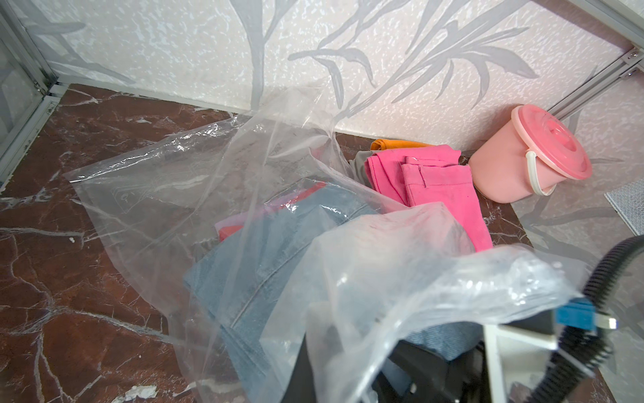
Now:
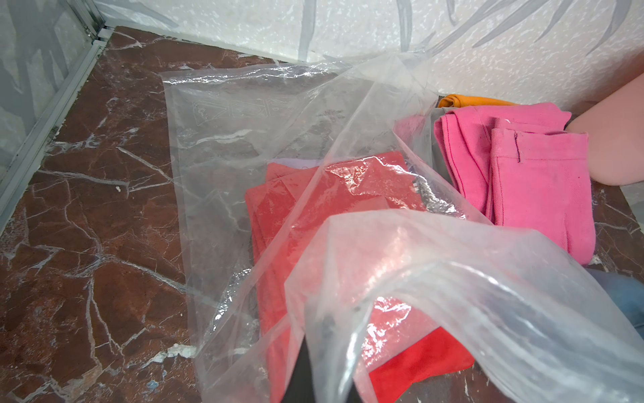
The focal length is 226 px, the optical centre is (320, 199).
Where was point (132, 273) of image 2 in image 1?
[87, 322]
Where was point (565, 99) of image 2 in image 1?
[465, 138]
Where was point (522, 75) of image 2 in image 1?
[432, 122]
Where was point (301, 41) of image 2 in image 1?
[253, 97]
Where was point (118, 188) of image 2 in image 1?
[71, 239]
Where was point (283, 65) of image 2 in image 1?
[236, 116]
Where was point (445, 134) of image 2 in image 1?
[372, 170]
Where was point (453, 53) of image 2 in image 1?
[378, 107]
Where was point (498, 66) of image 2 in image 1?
[413, 116]
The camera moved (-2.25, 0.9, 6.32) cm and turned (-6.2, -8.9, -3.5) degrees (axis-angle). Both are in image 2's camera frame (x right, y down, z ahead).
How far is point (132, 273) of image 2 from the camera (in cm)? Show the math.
Same point in image 1: (87, 322)
Lens distortion: small, but non-square pixels can throw off triangulation
Depth by eye ≈ 27.3 cm
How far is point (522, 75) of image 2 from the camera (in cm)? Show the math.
Same point in image 1: (432, 122)
Lens distortion: small, but non-square pixels can throw off triangulation
Depth by eye ≈ 50.6 cm
